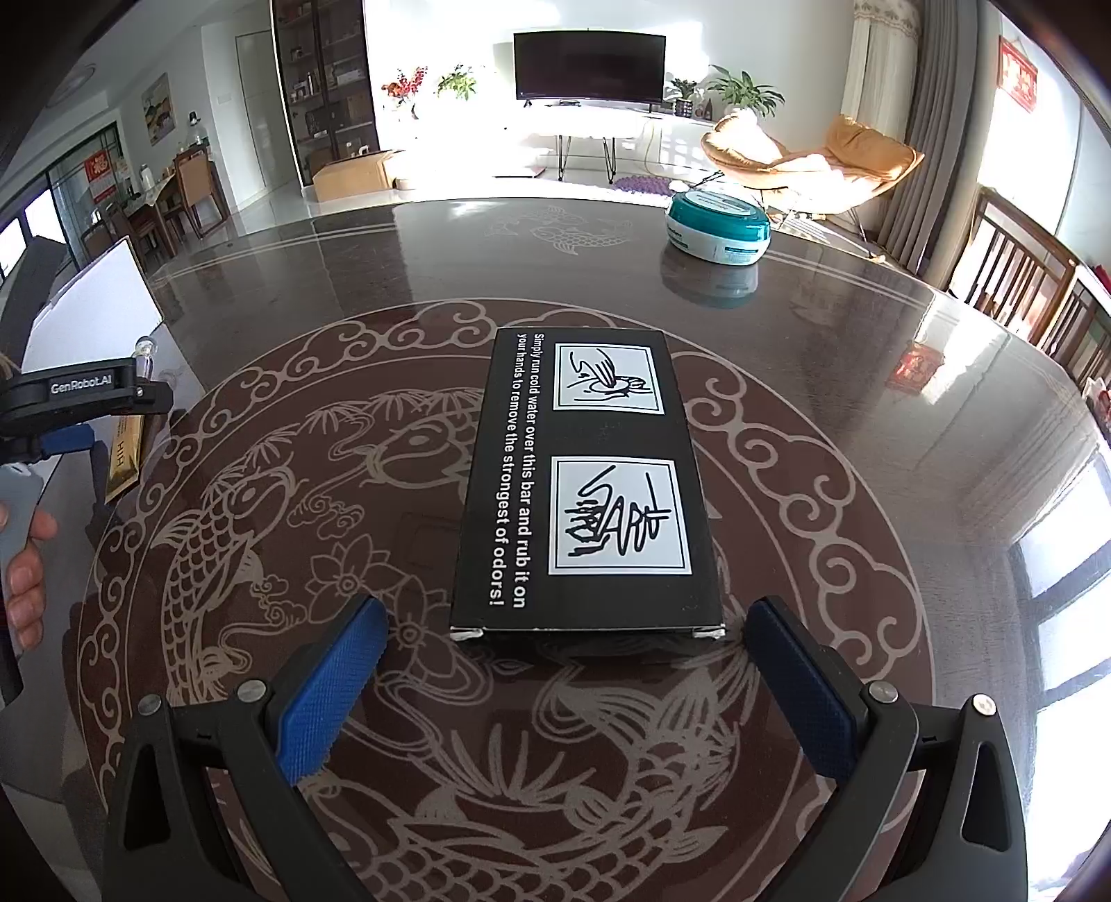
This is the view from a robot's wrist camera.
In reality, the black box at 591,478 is 5.6 centimeters wide.
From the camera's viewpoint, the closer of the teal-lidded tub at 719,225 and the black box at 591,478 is the black box.
